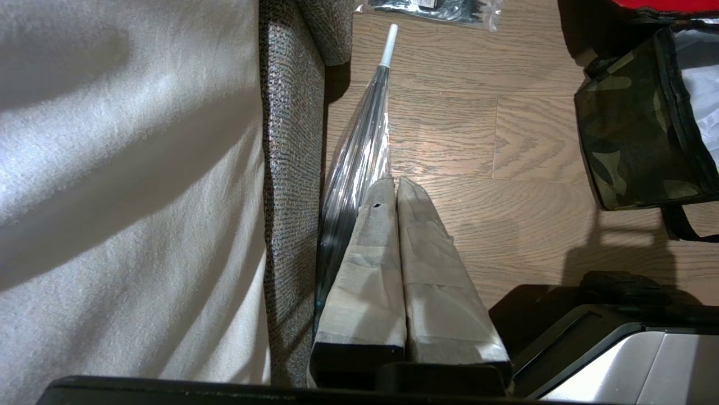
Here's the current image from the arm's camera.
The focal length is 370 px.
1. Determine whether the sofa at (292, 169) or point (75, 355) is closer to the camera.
point (75, 355)
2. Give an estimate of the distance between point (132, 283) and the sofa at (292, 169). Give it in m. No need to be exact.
0.20
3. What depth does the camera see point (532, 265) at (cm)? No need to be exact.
59
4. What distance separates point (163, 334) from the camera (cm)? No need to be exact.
14
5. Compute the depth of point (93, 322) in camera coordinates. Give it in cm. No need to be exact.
11
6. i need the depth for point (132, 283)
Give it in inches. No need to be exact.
5
